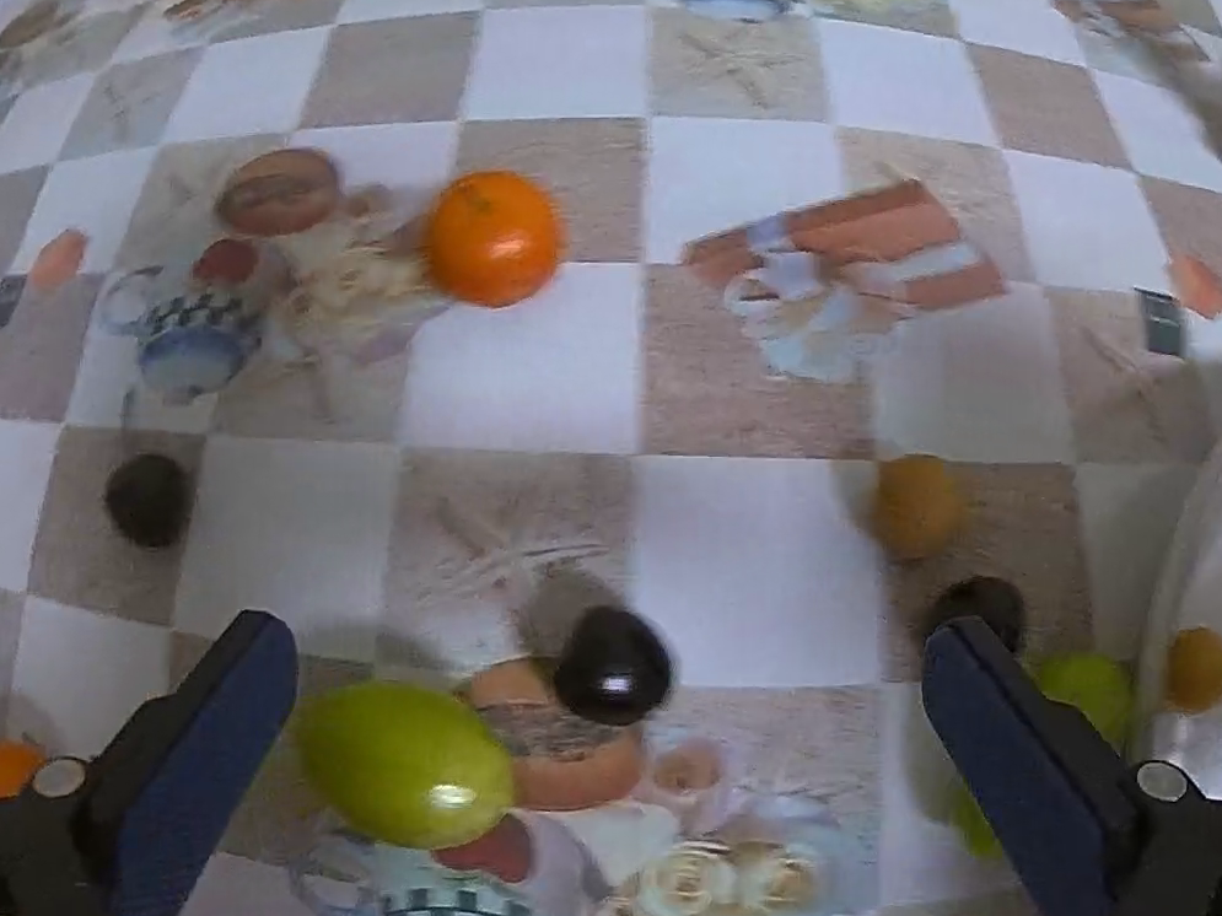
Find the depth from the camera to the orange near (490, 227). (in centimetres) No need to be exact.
20 cm.
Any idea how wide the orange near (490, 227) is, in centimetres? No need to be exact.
4 cm.
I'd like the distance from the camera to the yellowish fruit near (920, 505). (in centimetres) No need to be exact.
18 cm.
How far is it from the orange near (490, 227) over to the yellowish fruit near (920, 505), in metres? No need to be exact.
0.13 m.
